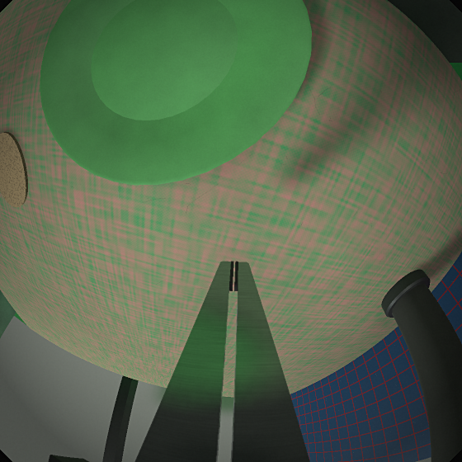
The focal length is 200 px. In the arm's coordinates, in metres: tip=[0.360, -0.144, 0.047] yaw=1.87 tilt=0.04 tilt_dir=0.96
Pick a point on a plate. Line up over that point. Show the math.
Plate: pixel (170, 82)
Going straight down, the gripper lands at: (234, 226)
Offset right in the image ≈ -0.044 m
Offset up in the image ≈ 0.110 m
Image right, in the arm's axes = (cos(yaw), sin(yaw)) = (cos(1.87), sin(1.87)) = (-0.295, 0.956)
Image up, in the arm's axes = (-sin(yaw), cos(yaw)) = (-0.956, -0.295)
Move = offset right × image right + offset up × image up = -0.044 × (-0.295, 0.956) + 0.110 × (-0.956, -0.295) = (-0.092, -0.075) m
New position = tip + move = (0.360, -0.144) + (-0.092, -0.075) = (0.268, -0.219) m
Length of the move = √((-0.092)² + (-0.075)²) = 0.119 m
Lined up to begin with (within 0.02 m)? 0.119 ≥ 0.02, so no
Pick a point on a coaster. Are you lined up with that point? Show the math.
Coaster: pixel (19, 172)
Going straight down, the gripper lands at: (234, 226)
Offset right in the image ≈ -0.241 m
Offset up in the image ≈ 0.068 m
Image right, in the arm's axes = (cos(yaw), sin(yaw)) = (cos(1.87), sin(1.87)) = (-0.295, 0.956)
Image up, in the arm's axes = (-sin(yaw), cos(yaw)) = (-0.956, -0.295)
Move = offset right × image right + offset up × image up = -0.241 × (-0.295, 0.956) + 0.068 × (-0.956, -0.295) = (0.006, -0.250) m
New position = tip + move = (0.360, -0.144) + (0.006, -0.250) = (0.366, -0.394) m
Length of the move = √(0.006² + (-0.250)²) = 0.250 m
Lined up (within 0.02 m)? 0.250 ≥ 0.02, so no
